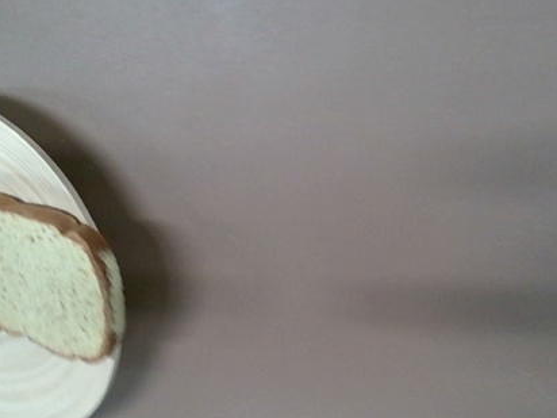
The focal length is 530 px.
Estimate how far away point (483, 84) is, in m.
0.293
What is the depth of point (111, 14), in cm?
34.1
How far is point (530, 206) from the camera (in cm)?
30.7
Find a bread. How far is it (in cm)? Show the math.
Pixel: (50, 275)
Edge pixels: (35, 205), (68, 357)
Size in pixels = sqrt((68 - 35)^2 + (357 - 205)^2) = 156 px
Actual size: about 11.4 cm
Distance from the camera = focal length * actual size / size in pixels = 530 * 11.4 / 156 = 38.7 cm
